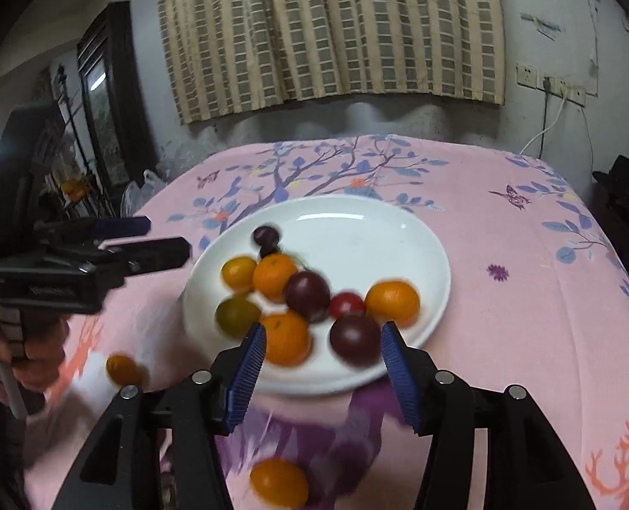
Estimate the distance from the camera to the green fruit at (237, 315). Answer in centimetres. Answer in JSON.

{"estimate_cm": 19.9}

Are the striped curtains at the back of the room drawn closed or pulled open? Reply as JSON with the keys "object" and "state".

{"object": "curtains", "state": "closed"}

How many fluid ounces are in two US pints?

32 US fluid ounces

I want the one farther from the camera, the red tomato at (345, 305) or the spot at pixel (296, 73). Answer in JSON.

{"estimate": "spot at pixel (296, 73)"}

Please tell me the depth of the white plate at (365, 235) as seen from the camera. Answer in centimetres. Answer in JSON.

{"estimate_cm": 29.6}

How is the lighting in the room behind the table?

Fairly dim, especially at the left

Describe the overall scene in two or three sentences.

A white plate of assorted round fruits sits on a table covered with a pink cloth printed with branches and other designs. Two more orange-coloured fruits lie on the cloth outside the plate, and black gripper jaws with blue pads reach in from the bottom, with another gripper held by a hand at the left. Behind the table are a pale wall, patterned curtains and some wall sockets with cables.

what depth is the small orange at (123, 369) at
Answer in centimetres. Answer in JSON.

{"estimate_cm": 18.0}

